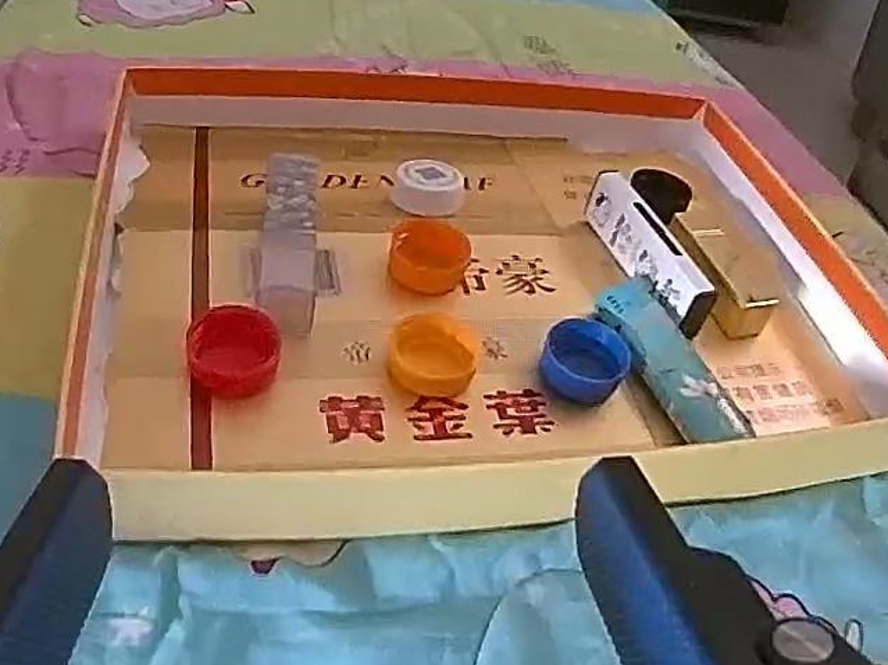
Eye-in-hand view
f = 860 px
Want the red cap near x=234, y=351 closer to the image centre? Push it from which side, left or right?
Answer: left
An arrow in the image starts at the white cap near x=430, y=182 and ends at the red cap near x=234, y=351. Ignoring vertical movement, which way does it point, left or right?
Answer: left
If you cut the photo in half but wanted to keep the blue cap near x=584, y=358, which half would you throw away, right or left?
Answer: left
Suppose the blue cap near x=584, y=358 and a cup placed at the exact middle of the image trade positions. Which way does the cup travel, right or left?
Answer: right
